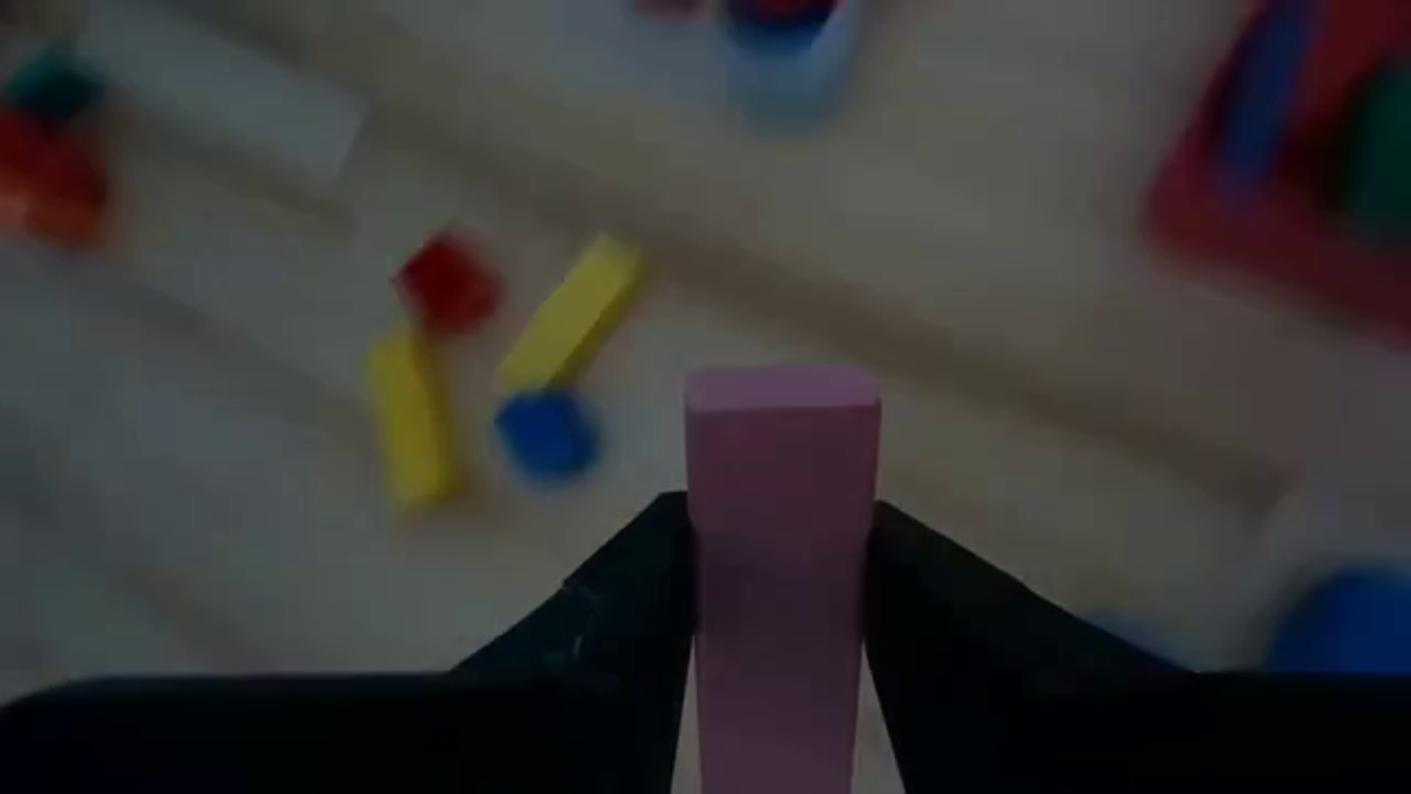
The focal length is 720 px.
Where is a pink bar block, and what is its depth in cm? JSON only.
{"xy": [777, 477], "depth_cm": 8.8}
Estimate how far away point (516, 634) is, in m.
0.07
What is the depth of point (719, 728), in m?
0.10
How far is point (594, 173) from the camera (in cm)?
31.6
